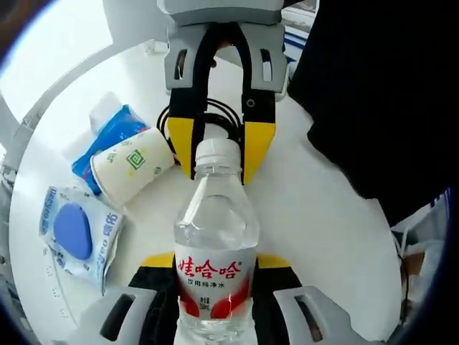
Question: What is the true length of the white cap, not its size in pixels?
Answer: 2.8 cm

Question: Give me the range from the camera to the paper cup.
Answer: 12.7 cm

Question: What's the z-distance of the blue packet at x=125, y=125 from the camera?
Answer: 18.2 cm

